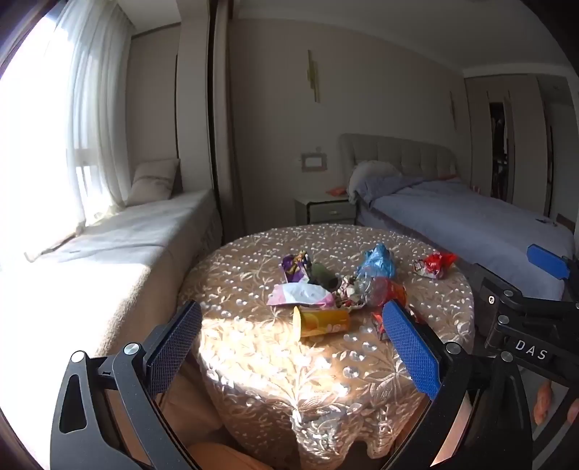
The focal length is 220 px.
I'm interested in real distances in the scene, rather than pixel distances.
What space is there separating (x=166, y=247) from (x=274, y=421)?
0.453 metres

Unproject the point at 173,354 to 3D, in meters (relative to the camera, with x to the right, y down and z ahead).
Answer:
(-0.050, 0.048, 0.077)

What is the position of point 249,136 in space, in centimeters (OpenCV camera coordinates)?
(-38.3, -97.7, 187.0)

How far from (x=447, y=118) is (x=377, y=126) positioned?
4.541 ft

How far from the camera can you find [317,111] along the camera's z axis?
6.340 ft

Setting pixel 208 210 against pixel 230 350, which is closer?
pixel 230 350

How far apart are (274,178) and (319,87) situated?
3.541 ft

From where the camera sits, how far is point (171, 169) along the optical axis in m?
1.412

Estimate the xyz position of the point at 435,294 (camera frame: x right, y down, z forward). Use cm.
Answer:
(32.7, 11.7, 41.8)

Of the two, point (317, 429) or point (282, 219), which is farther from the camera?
point (282, 219)

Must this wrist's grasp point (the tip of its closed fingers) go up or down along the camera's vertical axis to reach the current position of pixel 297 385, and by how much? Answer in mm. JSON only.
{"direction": "down", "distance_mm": 161}

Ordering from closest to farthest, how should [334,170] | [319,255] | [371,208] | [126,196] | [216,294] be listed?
[216,294] → [319,255] → [126,196] → [371,208] → [334,170]

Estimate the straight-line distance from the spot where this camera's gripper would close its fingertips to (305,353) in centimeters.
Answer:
23.4

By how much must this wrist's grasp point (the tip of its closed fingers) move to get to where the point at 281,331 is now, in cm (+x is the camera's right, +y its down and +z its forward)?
(-1.6, 12.1, 23.7)

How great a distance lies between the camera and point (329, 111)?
1.952 m

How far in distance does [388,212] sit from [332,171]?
2.799ft

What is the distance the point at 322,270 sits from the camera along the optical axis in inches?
20.27

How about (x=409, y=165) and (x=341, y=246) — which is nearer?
(x=341, y=246)

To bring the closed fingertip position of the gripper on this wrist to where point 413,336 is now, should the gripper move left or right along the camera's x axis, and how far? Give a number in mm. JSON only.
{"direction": "right", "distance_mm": 52}

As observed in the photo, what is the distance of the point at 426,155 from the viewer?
2.271 metres

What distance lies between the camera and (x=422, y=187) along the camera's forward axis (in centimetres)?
183.1

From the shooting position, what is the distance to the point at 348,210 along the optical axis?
1.919 metres

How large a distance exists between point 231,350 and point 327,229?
0.634 metres

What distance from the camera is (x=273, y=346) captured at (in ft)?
1.101

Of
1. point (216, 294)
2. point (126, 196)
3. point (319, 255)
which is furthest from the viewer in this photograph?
point (126, 196)

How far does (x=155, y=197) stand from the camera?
1281 millimetres

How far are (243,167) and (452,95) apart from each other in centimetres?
328.1
